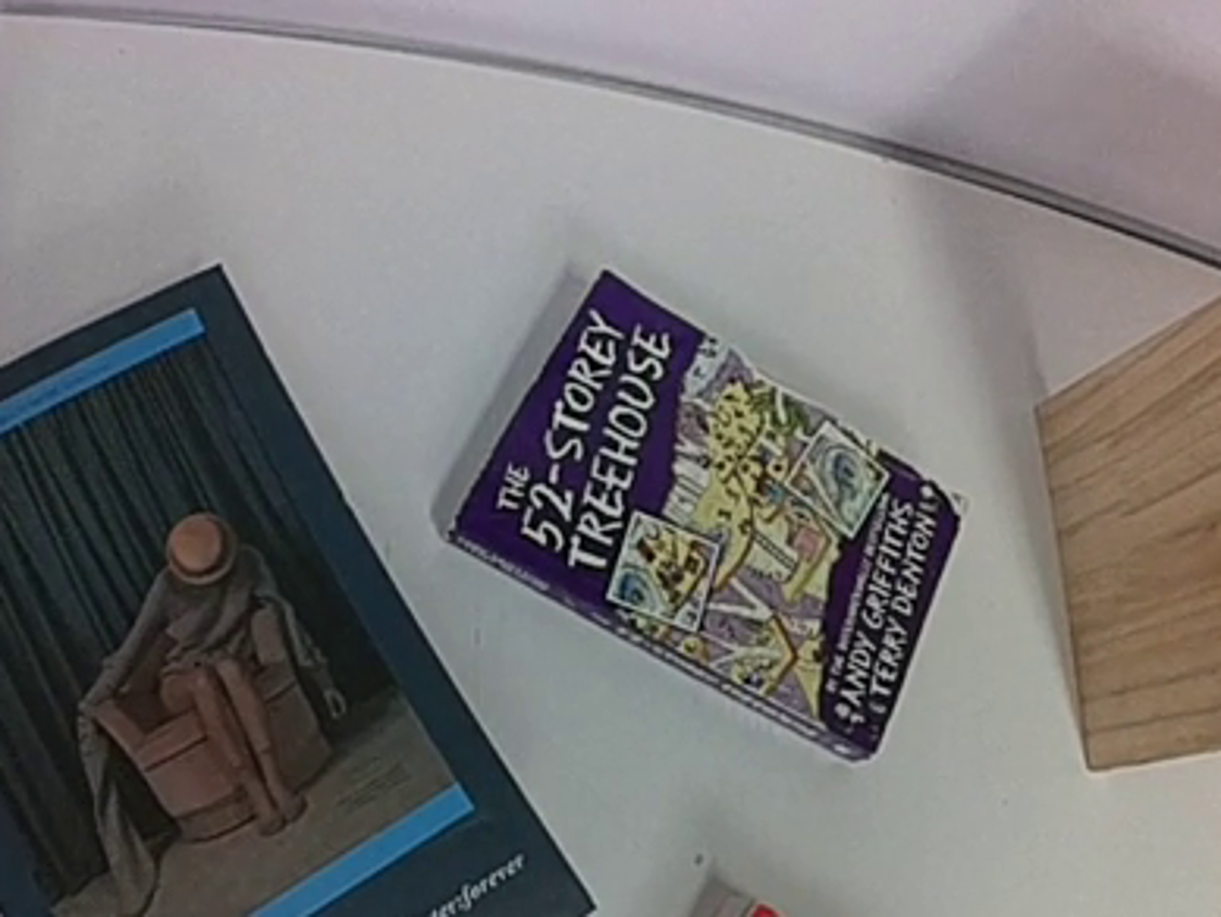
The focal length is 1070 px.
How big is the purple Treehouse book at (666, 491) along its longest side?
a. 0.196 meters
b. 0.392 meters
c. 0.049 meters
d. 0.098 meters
a. 0.196 meters
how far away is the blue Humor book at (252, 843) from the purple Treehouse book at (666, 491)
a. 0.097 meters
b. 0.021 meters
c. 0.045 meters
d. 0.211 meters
d. 0.211 meters
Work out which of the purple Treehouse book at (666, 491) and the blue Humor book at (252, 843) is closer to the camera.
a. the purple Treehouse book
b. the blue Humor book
b. the blue Humor book
